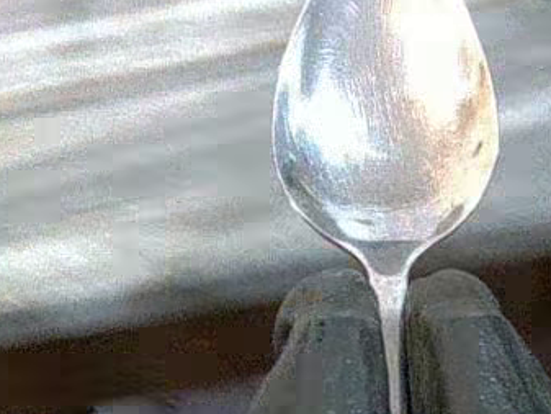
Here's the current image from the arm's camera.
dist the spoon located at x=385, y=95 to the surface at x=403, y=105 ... 0.4cm
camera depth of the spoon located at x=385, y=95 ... 11.8cm
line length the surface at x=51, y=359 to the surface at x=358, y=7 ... 17.2cm
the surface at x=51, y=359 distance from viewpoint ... 23.5cm
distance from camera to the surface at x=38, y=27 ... 45.3cm
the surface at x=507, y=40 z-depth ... 32.1cm
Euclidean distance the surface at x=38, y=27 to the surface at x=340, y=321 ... 42.8cm
